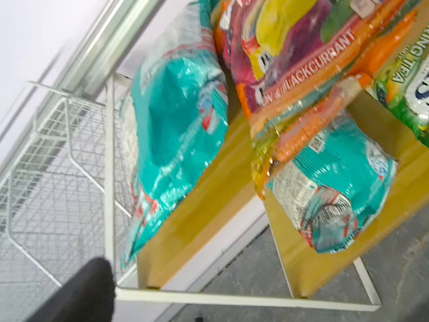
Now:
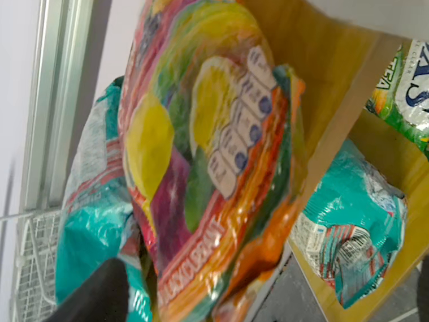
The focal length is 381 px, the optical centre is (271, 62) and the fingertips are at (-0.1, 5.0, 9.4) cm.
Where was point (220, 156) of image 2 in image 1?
out of view
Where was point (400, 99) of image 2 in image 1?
[410, 92]
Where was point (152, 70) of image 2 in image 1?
out of view
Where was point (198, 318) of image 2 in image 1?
[307, 103]
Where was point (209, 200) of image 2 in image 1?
[348, 20]
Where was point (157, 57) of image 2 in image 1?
out of view
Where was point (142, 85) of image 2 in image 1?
out of view
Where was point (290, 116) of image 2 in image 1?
out of view
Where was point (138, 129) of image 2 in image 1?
out of view
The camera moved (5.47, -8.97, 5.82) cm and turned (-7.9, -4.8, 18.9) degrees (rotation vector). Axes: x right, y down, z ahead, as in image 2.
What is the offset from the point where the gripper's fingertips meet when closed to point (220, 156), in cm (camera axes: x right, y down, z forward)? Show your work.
Same point in image 1: out of view, so can't triangulate
Depth by eye ≈ 10.5 cm
Right of the camera ≈ -1.4 cm
Down from the camera ≈ 2.4 cm
From the fingertips = (right, down, depth) − fingertips = (-1.4, 2.4, 10.5) − (-0.1, 5.0, 9.4) = (-1.3, -2.6, 1.1) cm
Between the fingers? no
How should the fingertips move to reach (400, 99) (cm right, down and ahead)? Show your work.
Same point in image 1: (410, 92)
Lens distortion: small
Corrected for the turn = (410, 92) rotated by (7.9, 4.8, -18.9) degrees = (442, -14)
Disparity in y = -14 − 99 = -113 px
Pixels from centre = -14 − 62 = -76 px
Depth = (focal length × move down − pixels from centre × move ahead) / disparity = (381 × (-8.97) − (-76) × 5.82) / (-113) = (-3417.57 − (-442.32)) / (-113) = -2975.25 / (-113) = 26.3 cm
Right of the camera ≈ 8.9 cm
Down from the camera ≈ 2.4 cm
From the fingertips = (right, down, depth) − fingertips = (8.9, 2.4, 26.3) − (-0.1, 5.0, 9.4) = (9.0, -2.6, 16.9) cm
Between the fingers? no
